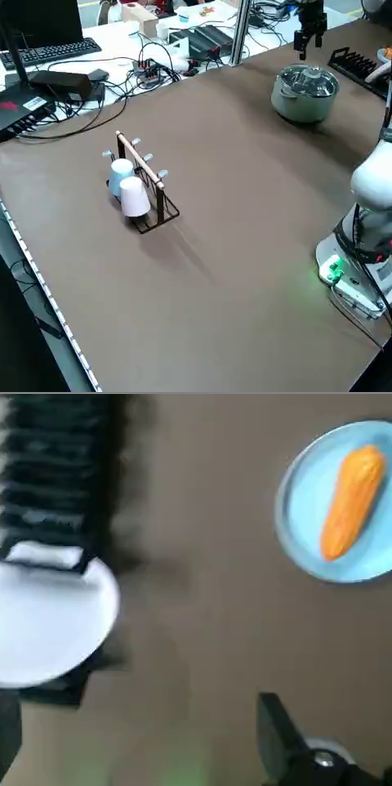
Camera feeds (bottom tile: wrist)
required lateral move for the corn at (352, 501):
right
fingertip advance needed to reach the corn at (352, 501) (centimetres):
30
